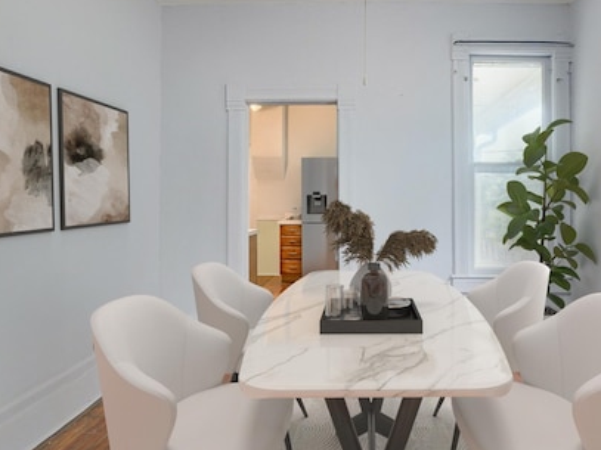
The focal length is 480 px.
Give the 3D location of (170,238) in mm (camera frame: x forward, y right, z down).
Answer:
(4100, -1036, 105)

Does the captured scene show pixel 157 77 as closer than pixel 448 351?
No

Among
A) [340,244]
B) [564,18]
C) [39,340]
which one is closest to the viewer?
[340,244]

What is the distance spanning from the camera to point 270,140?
732 centimetres

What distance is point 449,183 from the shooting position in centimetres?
374

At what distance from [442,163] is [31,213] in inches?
109

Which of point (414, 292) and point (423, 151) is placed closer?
point (414, 292)

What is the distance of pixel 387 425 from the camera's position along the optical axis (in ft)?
7.80

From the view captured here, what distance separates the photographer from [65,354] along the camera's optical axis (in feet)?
9.35

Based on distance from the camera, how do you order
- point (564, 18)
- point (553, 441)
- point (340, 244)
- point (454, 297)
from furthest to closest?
point (564, 18) > point (454, 297) > point (340, 244) > point (553, 441)

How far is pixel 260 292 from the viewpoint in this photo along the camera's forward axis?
2590 mm

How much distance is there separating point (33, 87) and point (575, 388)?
279 cm

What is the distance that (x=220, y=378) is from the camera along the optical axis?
1.95 metres

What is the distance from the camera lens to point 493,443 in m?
1.37

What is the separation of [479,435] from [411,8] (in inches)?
132

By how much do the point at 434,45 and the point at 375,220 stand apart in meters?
1.50

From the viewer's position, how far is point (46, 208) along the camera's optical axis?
8.83 ft

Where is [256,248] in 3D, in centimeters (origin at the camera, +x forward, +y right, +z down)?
(716, -61, 34)

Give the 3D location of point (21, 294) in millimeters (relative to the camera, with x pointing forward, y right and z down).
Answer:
(2531, -1323, 331)

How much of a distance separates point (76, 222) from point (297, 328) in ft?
5.83

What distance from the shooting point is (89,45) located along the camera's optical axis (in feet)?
10.1

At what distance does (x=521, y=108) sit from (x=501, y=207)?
3.20ft

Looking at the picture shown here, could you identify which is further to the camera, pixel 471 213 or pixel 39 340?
pixel 471 213
